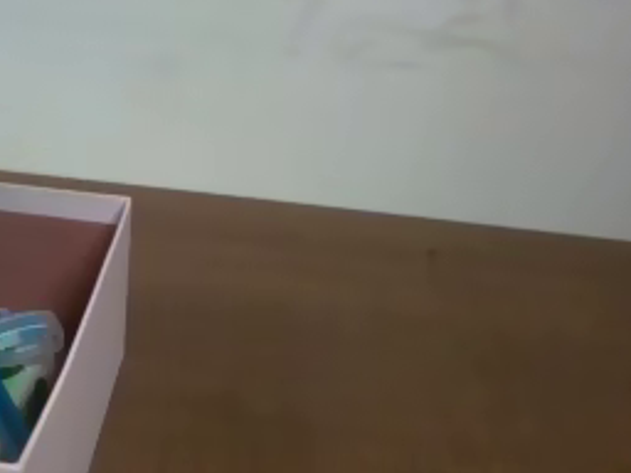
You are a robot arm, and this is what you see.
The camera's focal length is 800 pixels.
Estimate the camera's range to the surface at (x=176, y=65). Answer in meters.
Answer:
0.596 meters.
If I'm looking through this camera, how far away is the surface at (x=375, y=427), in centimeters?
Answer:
40.7 centimeters.
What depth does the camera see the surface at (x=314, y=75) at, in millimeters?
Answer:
607 millimeters.
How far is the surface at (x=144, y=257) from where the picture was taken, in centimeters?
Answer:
52.6 centimeters.
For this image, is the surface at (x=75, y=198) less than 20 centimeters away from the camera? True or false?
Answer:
False.
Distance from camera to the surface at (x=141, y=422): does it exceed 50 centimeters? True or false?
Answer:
False.
